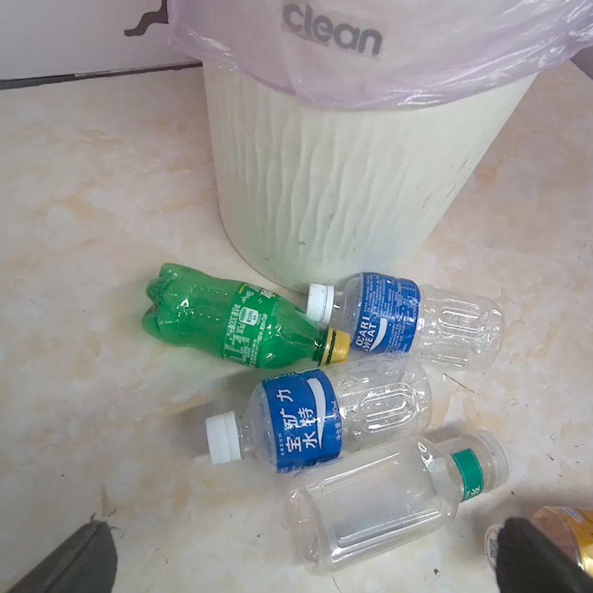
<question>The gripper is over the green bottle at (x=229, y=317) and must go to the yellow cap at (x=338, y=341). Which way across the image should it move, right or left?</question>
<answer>Right</answer>
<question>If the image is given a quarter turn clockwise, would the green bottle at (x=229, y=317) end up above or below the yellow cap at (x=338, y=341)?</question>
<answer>Above</answer>
